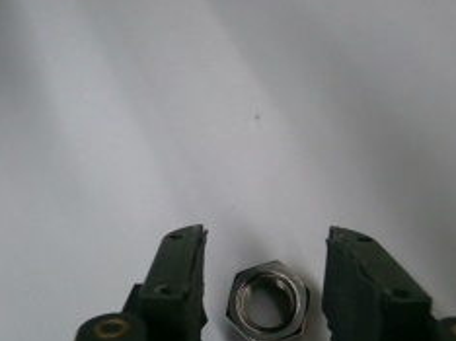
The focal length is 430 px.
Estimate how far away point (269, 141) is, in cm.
13.8
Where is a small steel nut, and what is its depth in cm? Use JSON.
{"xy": [267, 275], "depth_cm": 11.2}
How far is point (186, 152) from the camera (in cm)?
14.1
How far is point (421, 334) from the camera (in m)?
0.069
